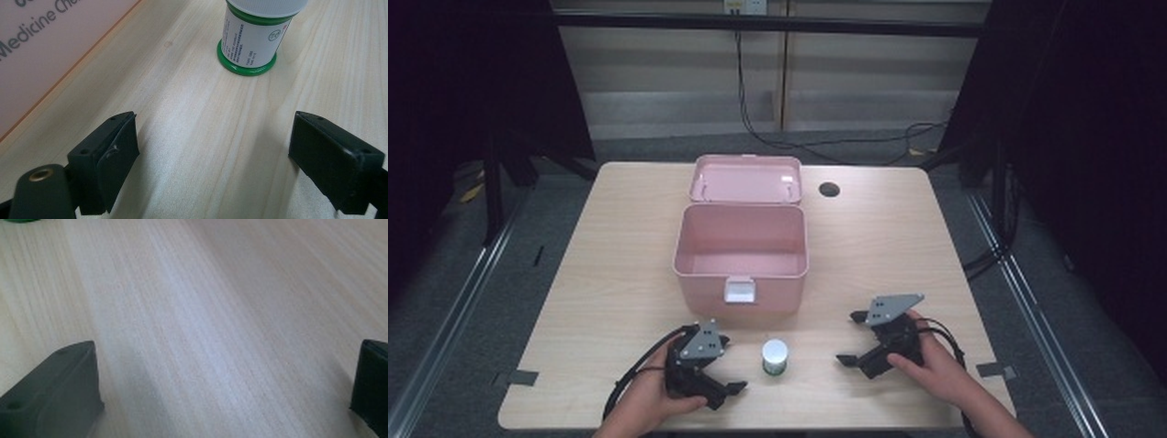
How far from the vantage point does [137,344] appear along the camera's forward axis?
11.3 cm

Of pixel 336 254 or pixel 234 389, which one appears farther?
pixel 336 254

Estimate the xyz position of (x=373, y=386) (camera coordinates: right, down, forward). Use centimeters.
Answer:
(4.5, 1.4, 7.7)

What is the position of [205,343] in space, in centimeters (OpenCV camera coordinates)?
(0.4, 0.5, 11.2)

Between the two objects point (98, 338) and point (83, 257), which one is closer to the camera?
point (98, 338)

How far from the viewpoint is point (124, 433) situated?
97 millimetres

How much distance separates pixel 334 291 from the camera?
121mm

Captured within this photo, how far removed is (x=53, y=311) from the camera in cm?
12.2

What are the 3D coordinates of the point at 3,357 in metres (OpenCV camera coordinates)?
(-0.068, 0.010, 0.112)

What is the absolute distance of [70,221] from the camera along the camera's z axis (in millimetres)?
147

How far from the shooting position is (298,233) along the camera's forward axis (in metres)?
0.14

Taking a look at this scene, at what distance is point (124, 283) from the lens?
12.7 centimetres

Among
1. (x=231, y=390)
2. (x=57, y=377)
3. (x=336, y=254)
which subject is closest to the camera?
(x=57, y=377)

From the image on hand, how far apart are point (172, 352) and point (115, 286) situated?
38 mm

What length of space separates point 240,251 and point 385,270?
0.06 metres

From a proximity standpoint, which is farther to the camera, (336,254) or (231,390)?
(336,254)

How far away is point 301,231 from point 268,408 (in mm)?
81

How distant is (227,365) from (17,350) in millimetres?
75

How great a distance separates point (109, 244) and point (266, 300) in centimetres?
7.1

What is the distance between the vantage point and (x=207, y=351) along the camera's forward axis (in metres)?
0.11

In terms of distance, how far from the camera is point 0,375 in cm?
10.9

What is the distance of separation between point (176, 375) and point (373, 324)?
7.3cm

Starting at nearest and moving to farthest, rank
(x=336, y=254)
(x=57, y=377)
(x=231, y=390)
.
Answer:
(x=57, y=377) → (x=231, y=390) → (x=336, y=254)
